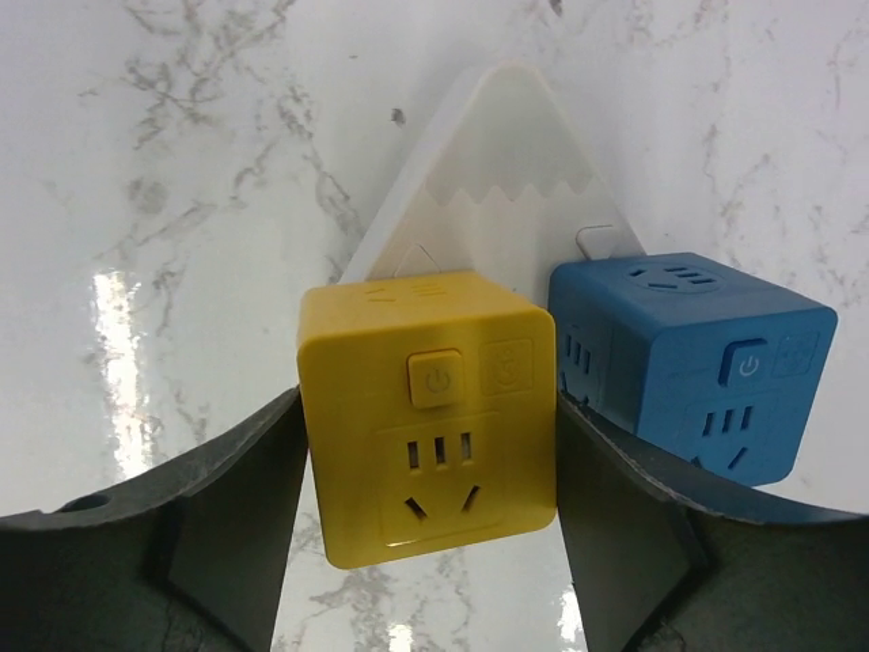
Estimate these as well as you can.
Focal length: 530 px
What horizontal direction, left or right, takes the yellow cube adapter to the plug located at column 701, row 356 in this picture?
Right
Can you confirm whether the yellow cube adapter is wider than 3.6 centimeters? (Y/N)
Y
